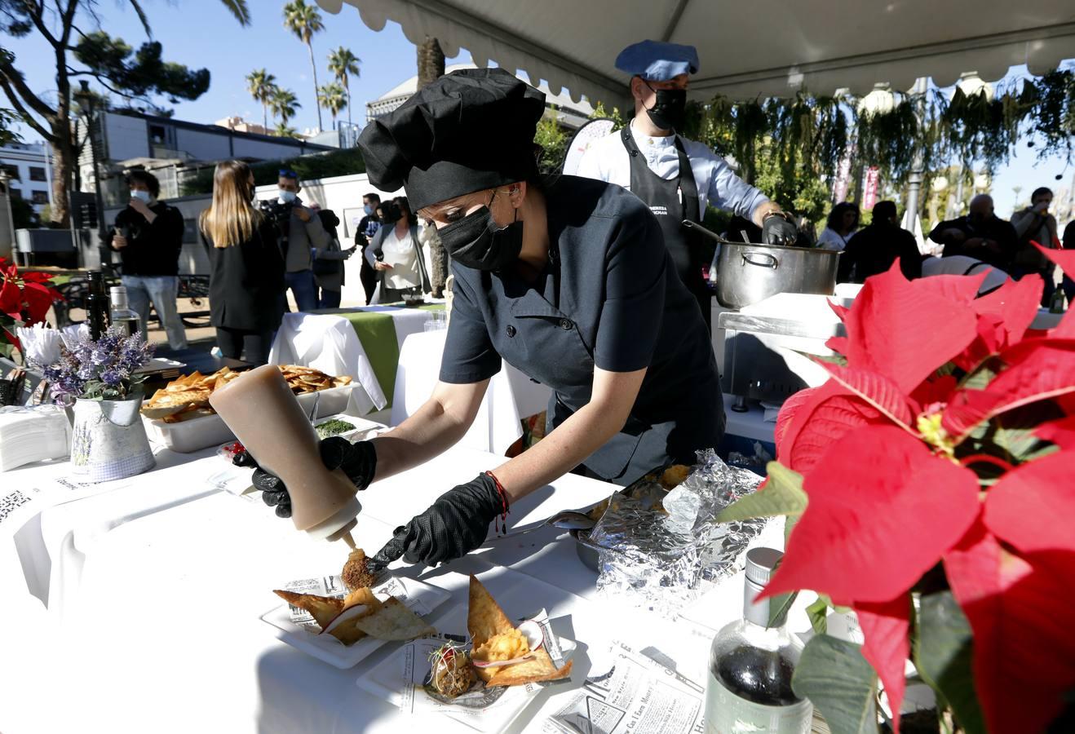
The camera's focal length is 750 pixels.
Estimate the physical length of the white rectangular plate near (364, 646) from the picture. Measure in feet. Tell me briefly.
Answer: It's about 0.8 feet long.
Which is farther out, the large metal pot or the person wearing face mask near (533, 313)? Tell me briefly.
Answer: I think the large metal pot.
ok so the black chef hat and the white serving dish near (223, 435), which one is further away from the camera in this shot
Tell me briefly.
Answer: The white serving dish is the farther one.
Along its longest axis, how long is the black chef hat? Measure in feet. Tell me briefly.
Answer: I'd put the black chef hat at 1.0 feet.
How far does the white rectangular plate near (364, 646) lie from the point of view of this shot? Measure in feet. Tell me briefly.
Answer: Looks like 3.1 feet.
